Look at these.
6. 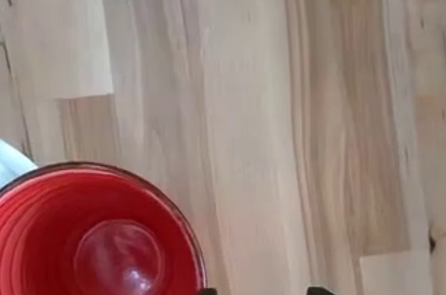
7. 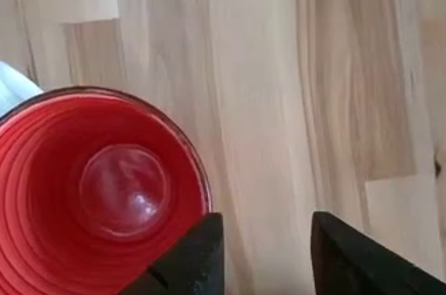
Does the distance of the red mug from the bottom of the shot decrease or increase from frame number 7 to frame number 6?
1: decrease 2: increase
1
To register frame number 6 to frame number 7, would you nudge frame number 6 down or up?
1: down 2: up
2
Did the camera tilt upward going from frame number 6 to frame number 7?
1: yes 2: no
2
